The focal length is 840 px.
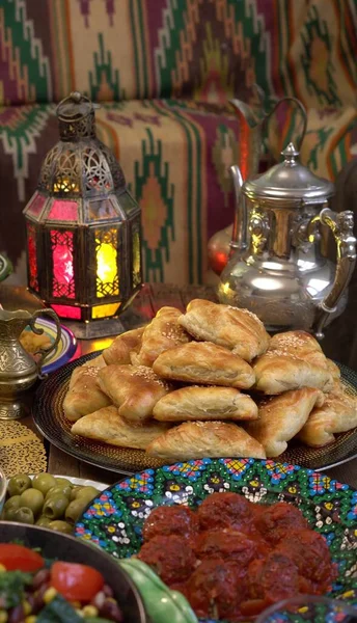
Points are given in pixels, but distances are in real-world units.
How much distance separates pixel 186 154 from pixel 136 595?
233cm

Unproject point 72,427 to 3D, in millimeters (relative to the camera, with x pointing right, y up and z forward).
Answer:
(-156, -169, 1228)

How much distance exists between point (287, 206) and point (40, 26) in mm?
1622

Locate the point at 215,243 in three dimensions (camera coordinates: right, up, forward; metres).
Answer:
(0.09, 0.17, 2.07)

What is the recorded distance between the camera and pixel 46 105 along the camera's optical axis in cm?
293

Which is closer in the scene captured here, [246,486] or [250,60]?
[246,486]

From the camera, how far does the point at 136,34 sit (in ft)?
9.62

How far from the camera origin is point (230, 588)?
2.62ft

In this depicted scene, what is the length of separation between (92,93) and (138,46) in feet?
0.76

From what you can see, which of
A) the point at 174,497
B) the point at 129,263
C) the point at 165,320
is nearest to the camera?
the point at 174,497

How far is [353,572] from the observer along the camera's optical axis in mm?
880

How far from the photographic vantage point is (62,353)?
4.99ft

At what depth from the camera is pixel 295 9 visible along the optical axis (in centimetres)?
299

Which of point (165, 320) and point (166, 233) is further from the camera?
point (166, 233)

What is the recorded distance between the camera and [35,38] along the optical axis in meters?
2.85

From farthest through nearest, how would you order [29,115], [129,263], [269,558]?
1. [29,115]
2. [129,263]
3. [269,558]

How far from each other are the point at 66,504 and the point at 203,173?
6.66 feet

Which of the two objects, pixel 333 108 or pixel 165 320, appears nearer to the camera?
pixel 165 320

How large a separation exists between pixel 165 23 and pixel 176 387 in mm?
2043

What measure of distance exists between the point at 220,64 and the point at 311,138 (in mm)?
454

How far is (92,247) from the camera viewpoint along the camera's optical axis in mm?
1654

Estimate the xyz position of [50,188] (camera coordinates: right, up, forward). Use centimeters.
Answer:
(-26, 25, 168)

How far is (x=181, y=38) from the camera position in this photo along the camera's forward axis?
2977 mm
